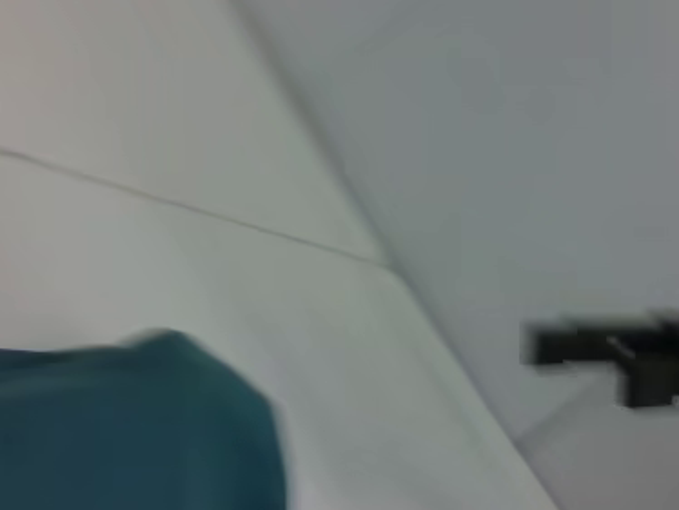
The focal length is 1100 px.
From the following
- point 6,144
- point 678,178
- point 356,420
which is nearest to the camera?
point 6,144

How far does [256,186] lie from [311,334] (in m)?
0.153

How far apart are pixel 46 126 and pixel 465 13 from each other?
0.456m

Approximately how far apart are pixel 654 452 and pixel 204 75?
17.59 inches

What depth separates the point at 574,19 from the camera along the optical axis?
0.887 metres

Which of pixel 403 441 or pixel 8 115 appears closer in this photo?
pixel 8 115

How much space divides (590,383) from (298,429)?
0.344 meters

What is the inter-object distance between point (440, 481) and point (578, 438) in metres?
0.202

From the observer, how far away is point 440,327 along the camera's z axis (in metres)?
0.909

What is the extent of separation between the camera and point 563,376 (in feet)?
2.818

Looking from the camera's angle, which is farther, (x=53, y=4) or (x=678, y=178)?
(x=678, y=178)

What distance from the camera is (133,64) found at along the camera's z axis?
29.73 inches

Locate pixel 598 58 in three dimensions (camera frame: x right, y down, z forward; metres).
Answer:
(0.203, -0.154, 0.875)

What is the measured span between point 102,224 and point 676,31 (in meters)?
0.498

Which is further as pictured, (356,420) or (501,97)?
(501,97)

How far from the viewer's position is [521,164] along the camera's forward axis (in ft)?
2.935

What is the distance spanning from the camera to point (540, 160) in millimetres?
887

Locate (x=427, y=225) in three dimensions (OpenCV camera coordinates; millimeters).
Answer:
(74, -24, 926)

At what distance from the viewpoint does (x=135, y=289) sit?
0.539 meters

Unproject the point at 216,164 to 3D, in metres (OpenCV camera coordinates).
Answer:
(-0.084, -0.062, 0.756)

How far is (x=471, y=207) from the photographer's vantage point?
2.986 feet

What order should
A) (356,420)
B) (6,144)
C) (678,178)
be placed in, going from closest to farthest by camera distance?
(6,144) < (356,420) < (678,178)

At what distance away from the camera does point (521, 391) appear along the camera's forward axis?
2.863 ft
